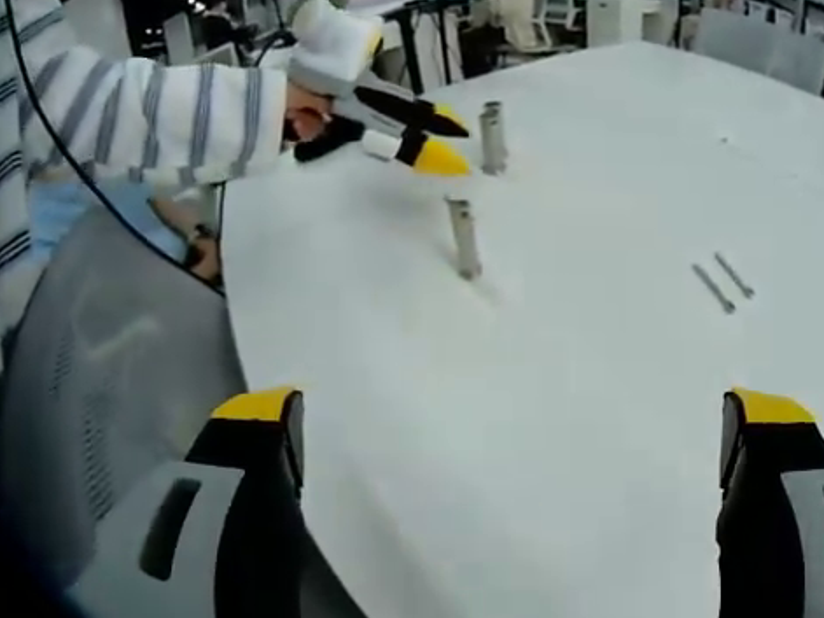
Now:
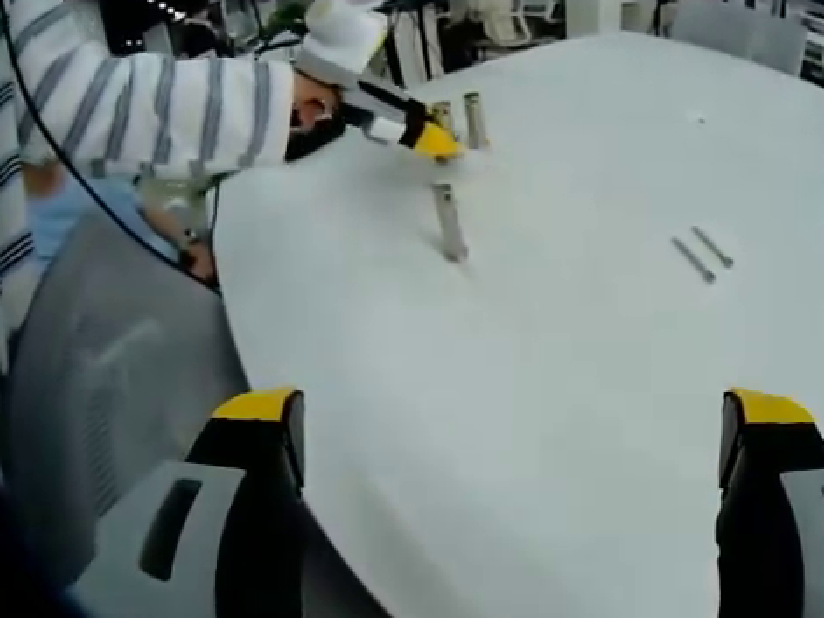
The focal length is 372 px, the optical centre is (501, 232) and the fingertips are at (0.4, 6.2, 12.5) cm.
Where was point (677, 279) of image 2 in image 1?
[696, 307]
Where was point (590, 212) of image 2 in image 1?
[610, 232]
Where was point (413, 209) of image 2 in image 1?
[427, 222]
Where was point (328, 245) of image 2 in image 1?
[335, 255]
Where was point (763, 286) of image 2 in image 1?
[782, 312]
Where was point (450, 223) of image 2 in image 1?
[466, 240]
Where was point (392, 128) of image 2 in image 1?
[386, 143]
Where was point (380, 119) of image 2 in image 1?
[371, 133]
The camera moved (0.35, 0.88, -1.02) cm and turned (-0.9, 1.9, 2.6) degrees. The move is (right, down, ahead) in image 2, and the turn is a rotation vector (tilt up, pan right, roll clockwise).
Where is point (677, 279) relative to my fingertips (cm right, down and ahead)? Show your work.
In image 1: (696, 307)
Lens distortion: too large to triangulate
Depth ≈ 25.0 cm
Right of the camera ≈ 13.0 cm
Down from the camera ≈ 3.5 cm
From the fingertips = (right, down, depth) - fingertips = (13.0, 3.5, 25.0) - (0.4, 6.2, 12.5) = (12.6, -2.7, 12.5) cm
Is that point where the fingertips would close? no
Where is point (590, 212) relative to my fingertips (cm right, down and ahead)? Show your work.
In image 1: (610, 232)
Lens distortion: small
Without the rotation = (610, 232) rotated by (0.9, -1.9, -2.6) degrees = (597, 222)
Shift in y = 222 - 212 = 10 px
Pixels from centre = 222 - 232 = -10 px
Depth = (focal length * move down - pixels from centre * move ahead) / shift = (372 * 0.88 - (-10) * (-1.02)) / 10 = (327.36 - 10.2) / 10 = 317.16 / 10 = 31.7 cm
Right of the camera ≈ 7.8 cm
Down from the camera ≈ -1.7 cm
From the fingertips = (right, down, depth) - fingertips = (7.8, -1.7, 31.7) - (0.4, 6.2, 12.5) = (7.4, -7.9, 19.2) cm
Is that point where the fingertips would close? no
